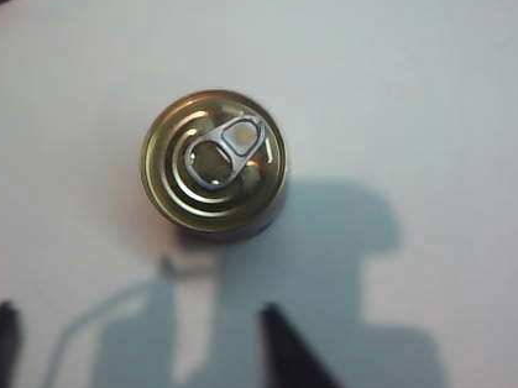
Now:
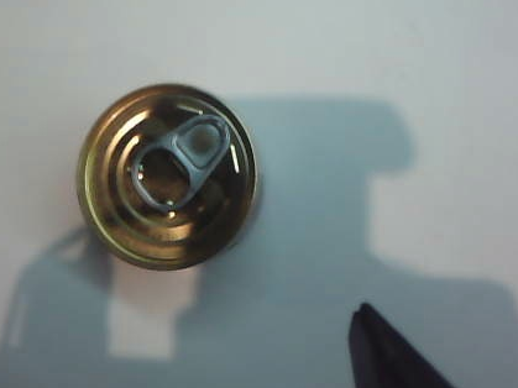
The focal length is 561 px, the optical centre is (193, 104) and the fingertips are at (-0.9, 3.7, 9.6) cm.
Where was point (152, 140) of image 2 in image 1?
[202, 133]
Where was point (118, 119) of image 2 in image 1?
[174, 116]
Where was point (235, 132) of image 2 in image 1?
[269, 129]
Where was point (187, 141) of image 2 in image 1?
[230, 135]
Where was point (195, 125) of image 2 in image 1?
[238, 122]
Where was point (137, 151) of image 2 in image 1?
[190, 142]
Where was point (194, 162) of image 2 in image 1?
[236, 151]
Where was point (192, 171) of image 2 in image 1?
[234, 158]
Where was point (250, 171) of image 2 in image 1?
[281, 158]
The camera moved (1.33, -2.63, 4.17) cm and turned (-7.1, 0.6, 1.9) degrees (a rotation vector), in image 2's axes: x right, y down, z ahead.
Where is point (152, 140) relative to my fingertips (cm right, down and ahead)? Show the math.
Match in image 1: (202, 133)
Lens distortion: small
Without the rotation = (202, 133) rotated by (7.1, -0.6, -1.9) degrees = (196, 63)
Parallax in y = 63 - 140 = -77 px
Pixels from centre = 63 - 104 = -41 px
Depth = (focal length * move down - pixels from centre * move ahead) / parallax = (561 * (-2.63) - (-41) * 4.17) / (-77) = (-1475.43 - (-170.97)) / (-77) = -1304.46 / (-77) = 16.9 cm
Right of the camera = (x - centre x) * depth / focal length = (152 - 193) * 16.9 / 561 = -1.2 cm
Down from the camera = (y - centre y) * depth / focal length = (140 - 104) * 16.9 / 561 = 1.1 cm
From the fingertips = (right, down, depth) - fingertips = (-1.2, 1.1, 16.9) - (-0.9, 3.7, 9.6) = (-0.3, -2.6, 7.3) cm
Between the fingers? no
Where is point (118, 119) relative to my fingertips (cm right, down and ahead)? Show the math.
Match in image 1: (174, 116)
Lens distortion: small
Without the rotation = (174, 116) rotated by (7.1, -0.6, -1.9) degrees = (167, 47)
Parallax in y = 47 - 119 = -72 px
Pixels from centre = 47 - 104 = -57 px
Depth = (focal length * move down - pixels from centre * move ahead) / parallax = (561 * (-2.63) - (-57) * 4.17) / (-72) = (-1475.43 - (-237.69)) / (-72) = -1237.74 / (-72) = 17.2 cm
Right of the camera = (x - centre x) * depth / focal length = (118 - 193) * 17.2 / 561 = -2.3 cm
Down from the camera = (y - centre y) * depth / focal length = (119 - 104) * 17.2 / 561 = 0.5 cm
From the fingertips = (right, down, depth) - fingertips = (-2.3, 0.5, 17.2) - (-0.9, 3.7, 9.6) = (-1.4, -3.2, 7.6) cm
Between the fingers? no
